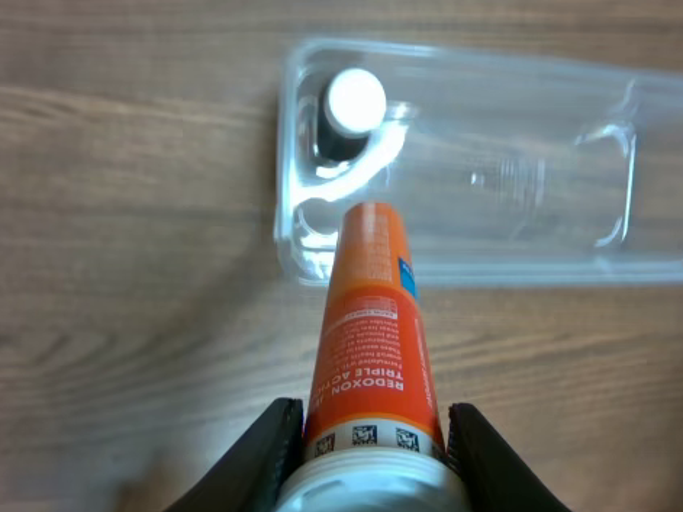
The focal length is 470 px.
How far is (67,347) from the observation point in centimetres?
33.4

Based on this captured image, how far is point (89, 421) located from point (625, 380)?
45.1 cm

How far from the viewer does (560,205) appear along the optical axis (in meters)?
0.388

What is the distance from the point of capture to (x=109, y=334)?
0.337 metres

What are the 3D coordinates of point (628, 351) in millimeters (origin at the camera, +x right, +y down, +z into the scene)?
(267, 89, 419)

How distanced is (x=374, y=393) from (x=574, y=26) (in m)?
0.402

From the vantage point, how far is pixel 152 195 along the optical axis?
1.089ft

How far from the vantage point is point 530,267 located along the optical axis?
1.279ft

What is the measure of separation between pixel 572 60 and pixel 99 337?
0.421 metres

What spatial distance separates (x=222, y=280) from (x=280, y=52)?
167mm

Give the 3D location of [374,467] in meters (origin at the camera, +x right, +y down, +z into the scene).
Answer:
(0.005, 0.031, 0.069)

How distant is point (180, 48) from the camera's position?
0.324 metres

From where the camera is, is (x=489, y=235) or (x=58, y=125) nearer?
(x=58, y=125)

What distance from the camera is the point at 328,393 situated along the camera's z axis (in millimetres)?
90

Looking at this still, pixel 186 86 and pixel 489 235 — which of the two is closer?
pixel 186 86

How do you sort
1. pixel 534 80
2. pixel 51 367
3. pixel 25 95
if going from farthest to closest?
pixel 534 80
pixel 51 367
pixel 25 95

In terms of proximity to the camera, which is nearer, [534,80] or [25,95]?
[25,95]

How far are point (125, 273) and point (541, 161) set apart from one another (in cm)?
33.1

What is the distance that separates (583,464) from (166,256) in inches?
16.13

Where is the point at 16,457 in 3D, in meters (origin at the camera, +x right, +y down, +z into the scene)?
(-0.223, 0.139, 0.336)

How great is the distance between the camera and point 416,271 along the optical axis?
37.2cm

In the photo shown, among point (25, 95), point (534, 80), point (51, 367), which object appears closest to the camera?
point (25, 95)

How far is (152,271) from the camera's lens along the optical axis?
338 millimetres
